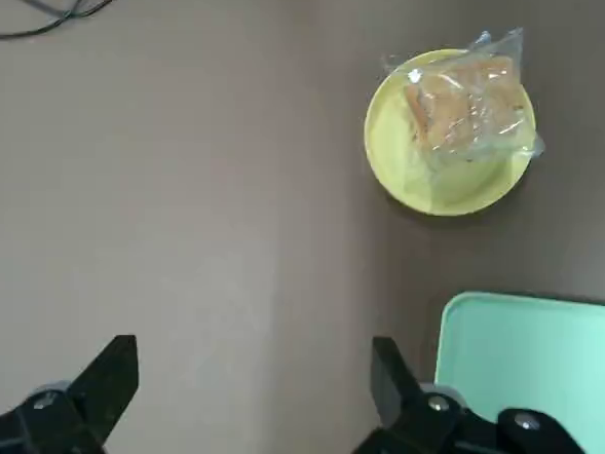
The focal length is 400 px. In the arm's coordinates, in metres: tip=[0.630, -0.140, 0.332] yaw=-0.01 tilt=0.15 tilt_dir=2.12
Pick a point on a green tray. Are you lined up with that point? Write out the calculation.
Green tray: at (513, 351)
Spot straight below the gripper: (297, 254)
Error right in the picture ≈ 0.251 m
Error up in the picture ≈ -0.114 m
Picture right, in the arm's axes = (cos(yaw), sin(yaw)) = (cos(-0.01), sin(-0.01)) = (1.000, -0.010)
Picture up, in the arm's axes = (-sin(yaw), cos(yaw)) = (0.010, 1.000)
Move = error right · picture right + error up · picture up = 0.251 · (1.000, -0.010) + (-0.114) · (0.010, 1.000) = (0.250, -0.117) m
Goal = tip + move = (0.630, -0.140) + (0.250, -0.117) = (0.880, -0.257) m
Length of the move = √(0.250² + (-0.117)²) = 0.276 m
Lined up (within 0.02 m)? 0.276 ≥ 0.02, so no
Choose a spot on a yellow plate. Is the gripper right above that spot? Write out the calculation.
Yellow plate: at (468, 187)
Spot straight below the gripper: (297, 254)
Error right in the picture ≈ 0.200 m
Error up in the picture ≈ 0.078 m
Picture right, in the arm's axes = (cos(yaw), sin(yaw)) = (cos(-0.01), sin(-0.01)) = (1.000, -0.010)
Picture up, in the arm's axes = (-sin(yaw), cos(yaw)) = (0.010, 1.000)
Move = error right · picture right + error up · picture up = 0.200 · (1.000, -0.010) + 0.078 · (0.010, 1.000) = (0.201, 0.076) m
Goal = tip + move = (0.630, -0.140) + (0.201, 0.076) = (0.831, -0.064) m
Length of the move = √(0.201² + 0.076²) = 0.215 m
Lined up (within 0.02 m)? 0.215 ≥ 0.02, so no
